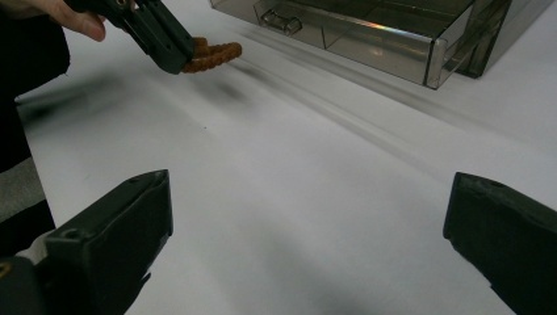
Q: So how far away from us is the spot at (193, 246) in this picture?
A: 17 centimeters.
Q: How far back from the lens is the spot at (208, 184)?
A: 19 centimeters.
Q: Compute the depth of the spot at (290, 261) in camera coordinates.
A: 15 centimeters.
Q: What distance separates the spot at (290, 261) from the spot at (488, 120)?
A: 15 centimeters.
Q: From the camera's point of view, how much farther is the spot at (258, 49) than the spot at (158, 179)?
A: 21 centimeters.
